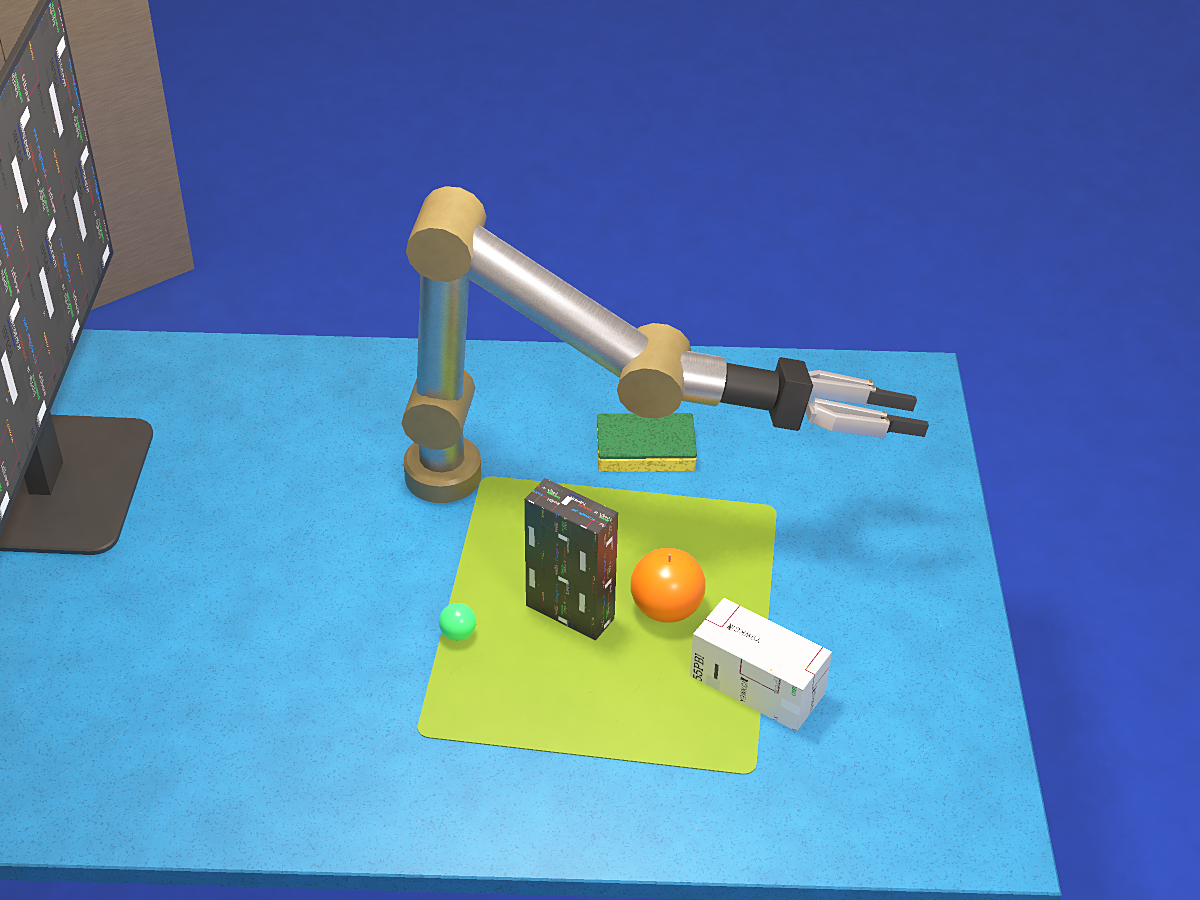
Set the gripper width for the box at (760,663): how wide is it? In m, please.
0.09
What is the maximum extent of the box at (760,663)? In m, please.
0.14
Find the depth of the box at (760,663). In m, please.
1.78
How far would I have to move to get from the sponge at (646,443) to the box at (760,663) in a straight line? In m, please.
0.39
